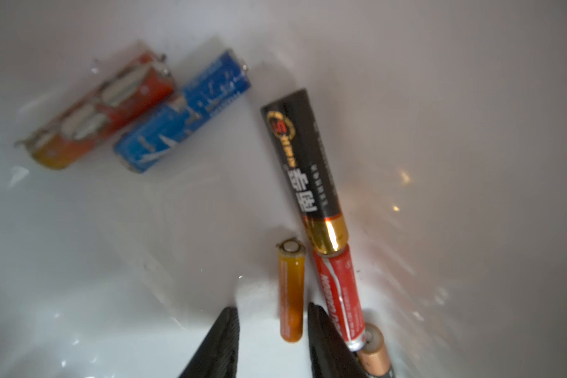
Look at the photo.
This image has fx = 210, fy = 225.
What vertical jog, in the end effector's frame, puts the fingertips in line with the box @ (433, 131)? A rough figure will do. up 3 in
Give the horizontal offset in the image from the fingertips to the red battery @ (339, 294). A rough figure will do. right 1 in
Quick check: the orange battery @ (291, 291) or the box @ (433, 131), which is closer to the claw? the orange battery
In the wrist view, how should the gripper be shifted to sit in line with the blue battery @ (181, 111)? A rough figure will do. left 1 in, up 3 in
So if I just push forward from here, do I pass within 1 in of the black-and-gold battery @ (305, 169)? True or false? false
